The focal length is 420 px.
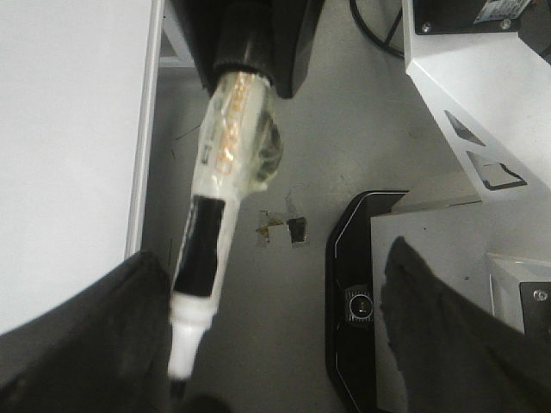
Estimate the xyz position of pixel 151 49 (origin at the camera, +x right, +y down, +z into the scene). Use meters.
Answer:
(-0.146, -0.162, 0.499)

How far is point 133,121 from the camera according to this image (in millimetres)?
464

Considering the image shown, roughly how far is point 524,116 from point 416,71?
0.113 meters

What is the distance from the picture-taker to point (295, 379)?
3.379 ft

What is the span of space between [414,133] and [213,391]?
84.8cm

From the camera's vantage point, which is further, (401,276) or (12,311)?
(12,311)

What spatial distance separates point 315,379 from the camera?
102.8 cm

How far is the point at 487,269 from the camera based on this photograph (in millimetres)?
528

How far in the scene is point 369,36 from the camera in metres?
1.246

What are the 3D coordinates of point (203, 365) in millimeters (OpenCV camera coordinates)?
(-180, 440, 1050)

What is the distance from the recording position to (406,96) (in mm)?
1198

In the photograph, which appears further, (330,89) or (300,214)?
(330,89)

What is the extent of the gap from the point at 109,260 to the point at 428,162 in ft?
3.083

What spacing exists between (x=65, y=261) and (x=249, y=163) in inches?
12.66

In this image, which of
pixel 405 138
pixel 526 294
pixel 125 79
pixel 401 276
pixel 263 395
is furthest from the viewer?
pixel 405 138

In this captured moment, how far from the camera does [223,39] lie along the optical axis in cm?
12.3

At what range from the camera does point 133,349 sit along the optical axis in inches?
3.76

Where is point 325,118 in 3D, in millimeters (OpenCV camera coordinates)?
(138, -196, 1195)

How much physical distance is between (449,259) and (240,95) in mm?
577

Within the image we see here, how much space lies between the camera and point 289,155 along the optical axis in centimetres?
117.4

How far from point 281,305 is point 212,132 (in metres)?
1.004

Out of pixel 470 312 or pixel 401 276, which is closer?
pixel 470 312

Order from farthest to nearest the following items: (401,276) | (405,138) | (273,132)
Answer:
(405,138) → (273,132) → (401,276)
